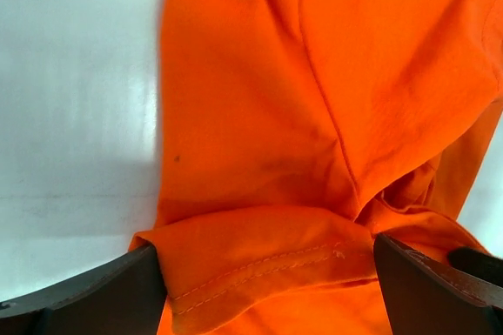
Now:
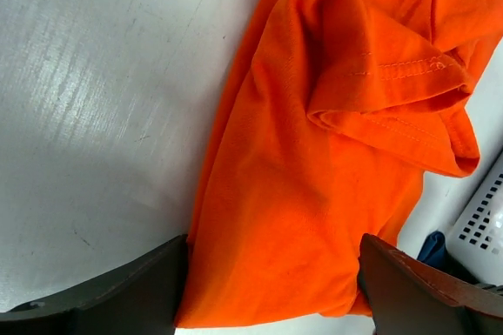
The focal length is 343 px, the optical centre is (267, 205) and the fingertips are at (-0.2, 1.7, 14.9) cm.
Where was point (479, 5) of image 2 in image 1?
[405, 140]
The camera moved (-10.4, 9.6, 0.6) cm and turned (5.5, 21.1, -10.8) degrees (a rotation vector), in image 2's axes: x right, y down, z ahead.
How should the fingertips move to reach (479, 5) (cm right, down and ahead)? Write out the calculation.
Same point in image 1: (405, 140)
Lens distortion: small
With the camera's turn undone = (405, 140) rotated by (-5.5, -21.1, 10.8) degrees = (278, 191)
Parallax in x = 278 − 479 = -201 px
Pixels from centre = 278 − 267 = 11 px
Depth = (focal length × move right − pixels from centre × move ahead) / parallax = (343 × (-10.4) − 11 × 0.6) / (-201) = (-3567.2 − 6.6) / (-201) = -3573.8 / (-201) = 17.8 cm
Right of the camera ≈ 11.3 cm
Down from the camera ≈ -10.6 cm
Offset = (right, down, depth) − fingertips = (11.3, -10.6, 17.8) − (-0.2, 1.7, 14.9) = (11.5, -12.3, 2.9) cm
Between the fingers? no
